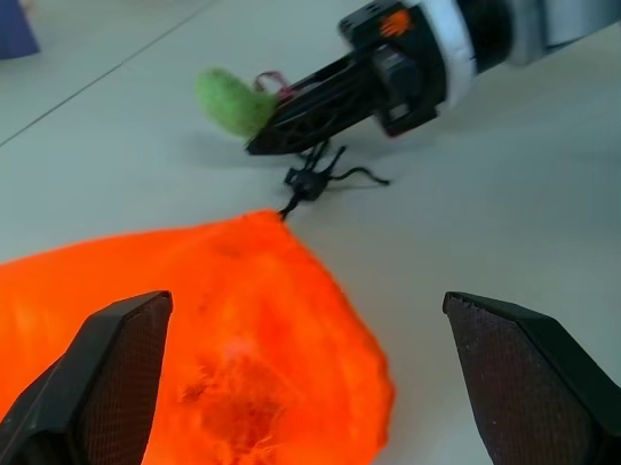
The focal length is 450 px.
**teleop here, will the fuzzy green charm fit between the pads at 0.4 inches open? (Y/N)**
N

